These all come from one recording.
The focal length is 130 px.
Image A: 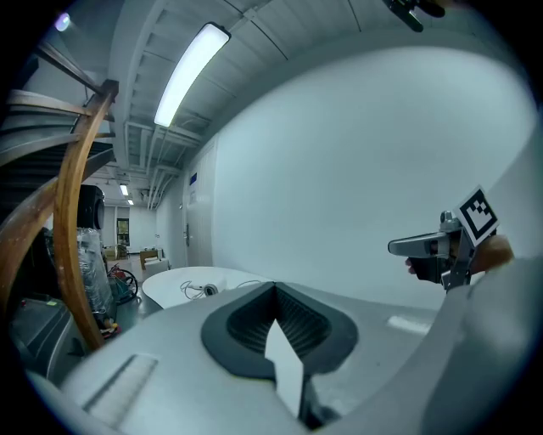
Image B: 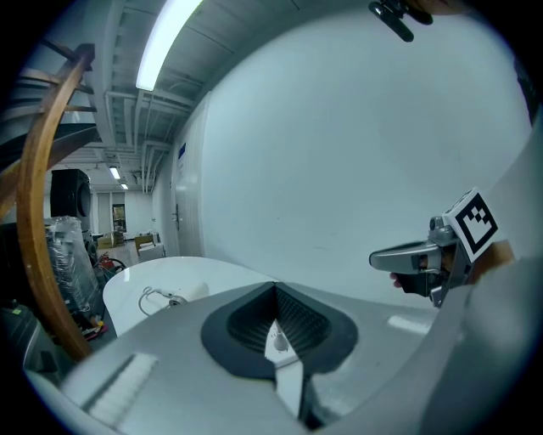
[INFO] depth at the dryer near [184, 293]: 27.0 cm.
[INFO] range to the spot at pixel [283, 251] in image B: 46.3 cm.
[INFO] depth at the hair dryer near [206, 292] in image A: 48.4 cm.
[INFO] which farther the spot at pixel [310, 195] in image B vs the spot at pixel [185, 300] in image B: The spot at pixel [310, 195] in image B.
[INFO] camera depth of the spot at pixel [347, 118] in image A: 47.8 cm.
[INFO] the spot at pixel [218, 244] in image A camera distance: 107.5 cm.
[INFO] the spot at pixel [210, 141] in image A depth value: 124.5 cm.
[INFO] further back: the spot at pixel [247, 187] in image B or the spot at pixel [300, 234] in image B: The spot at pixel [247, 187] in image B.
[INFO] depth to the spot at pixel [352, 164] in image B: 30.8 cm.
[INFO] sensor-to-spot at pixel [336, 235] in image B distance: 35.0 cm.
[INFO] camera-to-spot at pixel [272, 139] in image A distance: 74.3 cm.
